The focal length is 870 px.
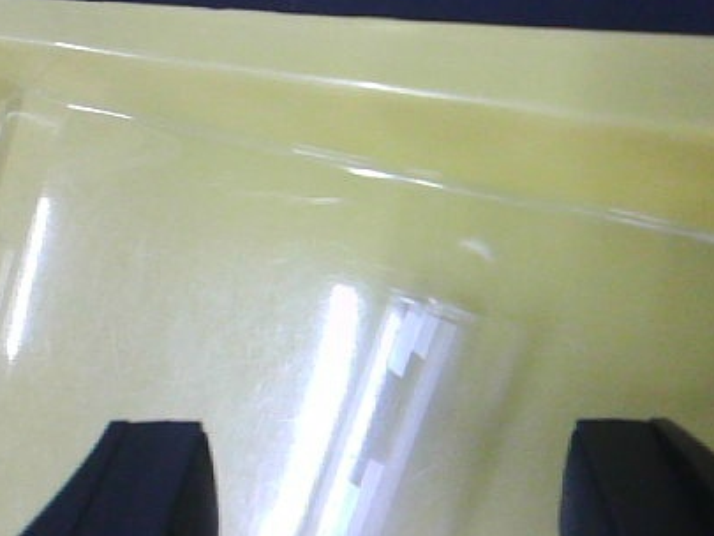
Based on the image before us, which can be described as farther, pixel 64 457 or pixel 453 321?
pixel 64 457

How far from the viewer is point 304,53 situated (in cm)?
15.8

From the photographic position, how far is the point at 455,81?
0.439 feet

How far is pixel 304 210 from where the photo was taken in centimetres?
19.9

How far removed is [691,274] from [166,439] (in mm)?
85

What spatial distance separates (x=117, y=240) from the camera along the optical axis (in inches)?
9.91

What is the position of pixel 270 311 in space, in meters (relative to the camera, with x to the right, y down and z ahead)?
(-0.020, 0.010, 0.203)

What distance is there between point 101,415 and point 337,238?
0.318 feet

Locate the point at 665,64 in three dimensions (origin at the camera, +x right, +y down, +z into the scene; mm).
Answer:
(39, -26, 110)

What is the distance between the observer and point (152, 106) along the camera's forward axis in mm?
235

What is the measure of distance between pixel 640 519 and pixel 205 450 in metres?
0.052

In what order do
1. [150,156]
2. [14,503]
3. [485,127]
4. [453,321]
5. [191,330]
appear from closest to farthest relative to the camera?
1. [485,127]
2. [453,321]
3. [191,330]
4. [150,156]
5. [14,503]

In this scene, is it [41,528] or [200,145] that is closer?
[41,528]

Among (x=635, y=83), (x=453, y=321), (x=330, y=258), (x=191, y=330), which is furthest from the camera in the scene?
(x=191, y=330)

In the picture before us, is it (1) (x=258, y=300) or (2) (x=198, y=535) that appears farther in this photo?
(1) (x=258, y=300)

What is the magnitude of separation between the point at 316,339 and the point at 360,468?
3.0cm

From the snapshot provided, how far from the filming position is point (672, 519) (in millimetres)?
89

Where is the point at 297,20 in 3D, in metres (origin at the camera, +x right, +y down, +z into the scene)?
(-0.011, -0.045, 0.160)

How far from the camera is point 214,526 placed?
0.116m

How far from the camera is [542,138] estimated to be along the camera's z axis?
0.132 meters

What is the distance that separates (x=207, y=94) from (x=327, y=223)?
4.1cm

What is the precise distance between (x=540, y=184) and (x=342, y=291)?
0.179ft

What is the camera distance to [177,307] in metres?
0.228
